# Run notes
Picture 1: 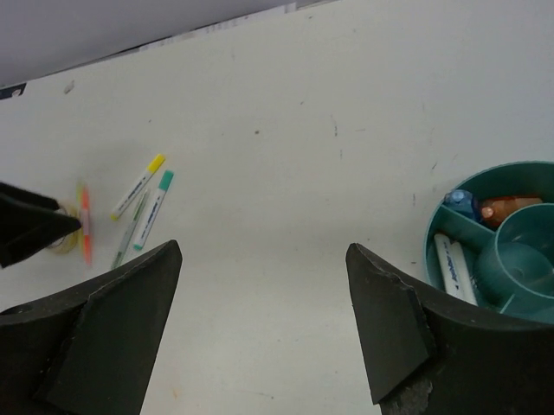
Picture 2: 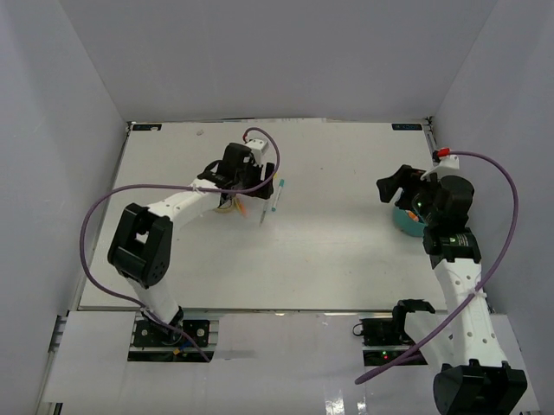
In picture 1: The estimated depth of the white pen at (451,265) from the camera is 27cm.
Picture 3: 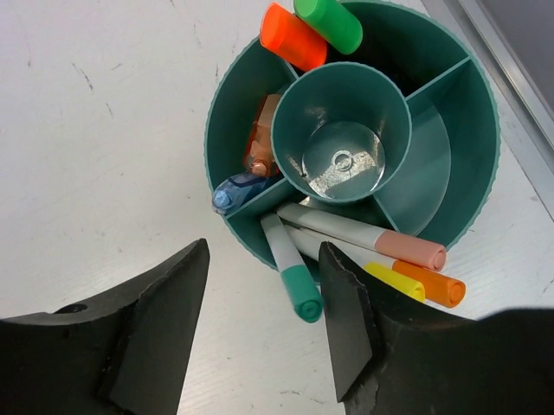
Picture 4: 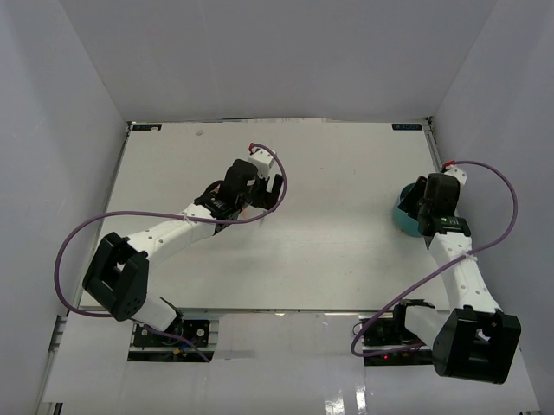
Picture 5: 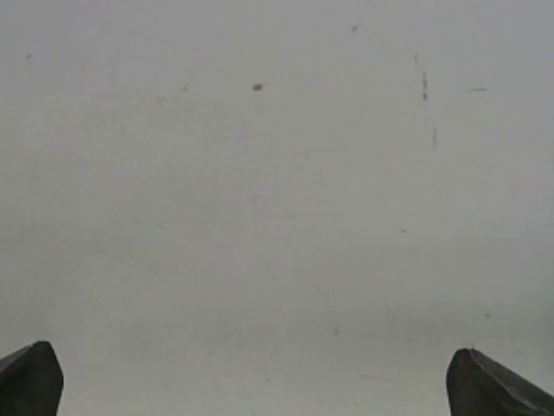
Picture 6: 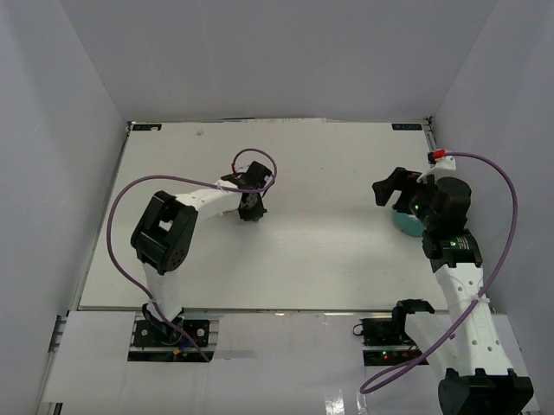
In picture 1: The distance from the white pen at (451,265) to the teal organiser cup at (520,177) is 9cm.
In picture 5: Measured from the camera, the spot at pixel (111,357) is 44cm away.
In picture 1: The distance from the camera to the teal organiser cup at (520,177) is 26cm.
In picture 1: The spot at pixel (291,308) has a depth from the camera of 38cm.
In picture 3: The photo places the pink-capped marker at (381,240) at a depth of 16cm.
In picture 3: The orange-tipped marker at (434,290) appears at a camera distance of 14cm.
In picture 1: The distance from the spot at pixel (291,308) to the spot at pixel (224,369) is 10cm.
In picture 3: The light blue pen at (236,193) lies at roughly 17cm from the camera.
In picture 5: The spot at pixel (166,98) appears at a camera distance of 51cm.
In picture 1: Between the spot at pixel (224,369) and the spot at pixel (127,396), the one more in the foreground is the spot at pixel (127,396).
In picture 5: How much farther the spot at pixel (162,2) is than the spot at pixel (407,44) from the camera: 9cm.
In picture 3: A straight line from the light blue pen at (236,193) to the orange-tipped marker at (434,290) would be 10cm long.
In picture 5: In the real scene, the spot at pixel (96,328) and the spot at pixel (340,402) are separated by 17cm, point to point.
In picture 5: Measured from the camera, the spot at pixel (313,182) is 44cm away.
